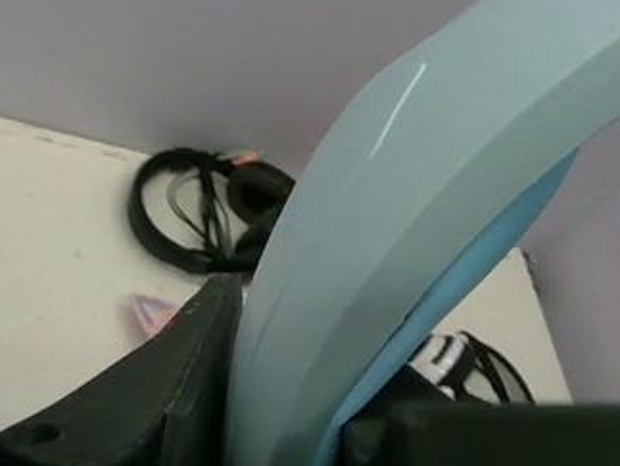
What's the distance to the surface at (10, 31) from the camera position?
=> About 72 cm
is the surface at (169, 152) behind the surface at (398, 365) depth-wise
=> Yes
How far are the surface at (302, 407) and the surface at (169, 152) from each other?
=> About 78 cm
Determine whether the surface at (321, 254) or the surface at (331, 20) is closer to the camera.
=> The surface at (321, 254)
